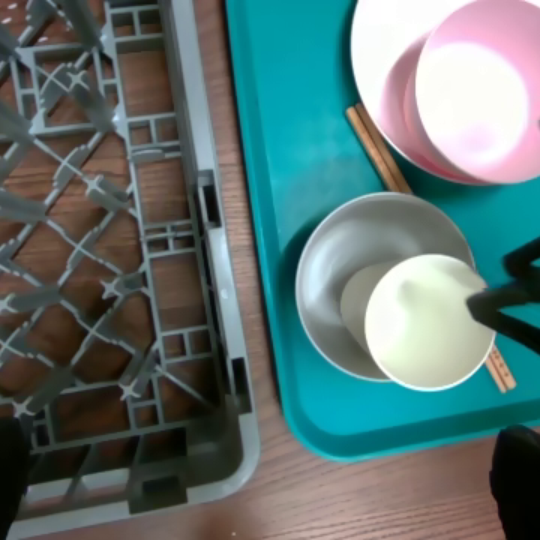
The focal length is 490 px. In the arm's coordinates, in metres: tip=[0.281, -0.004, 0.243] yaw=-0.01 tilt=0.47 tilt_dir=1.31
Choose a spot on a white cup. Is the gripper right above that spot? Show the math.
White cup: pixel (405, 315)
Spot straight below the gripper: (223, 337)
Gap right in the picture ≈ 0.101 m
Gap up in the picture ≈ 0.009 m
Picture right, in the arm's axes = (cos(yaw), sin(yaw)) = (cos(-0.01), sin(-0.01)) = (1.000, -0.010)
Picture up, in the arm's axes = (-sin(yaw), cos(yaw)) = (0.010, 1.000)
Move = gap right × picture right + gap up × picture up = 0.101 × (1.000, -0.010) + 0.009 × (0.010, 1.000) = (0.101, 0.008) m
Goal = tip + move = (0.281, -0.004) + (0.101, 0.008) = (0.382, 0.004) m
Distance to move = √(0.101² + 0.008²) = 0.101 m
Lined up (within 0.02 m)? 0.101 ≥ 0.02, so no
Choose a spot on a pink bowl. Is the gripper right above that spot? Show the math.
Pink bowl: pixel (503, 72)
Spot straight below the gripper: (223, 337)
Gap right in the picture ≈ 0.208 m
Gap up in the picture ≈ 0.182 m
Picture right, in the arm's axes = (cos(yaw), sin(yaw)) = (cos(-0.01), sin(-0.01)) = (1.000, -0.010)
Picture up, in the arm's axes = (-sin(yaw), cos(yaw)) = (0.010, 1.000)
Move = gap right × picture right + gap up × picture up = 0.208 × (1.000, -0.010) + 0.182 × (0.010, 1.000) = (0.210, 0.180) m
Goal = tip + move = (0.281, -0.004) + (0.210, 0.180) = (0.491, 0.176) m
Distance to move = √(0.210² + 0.180²) = 0.277 m
Lined up (within 0.02 m)? 0.277 ≥ 0.02, so no
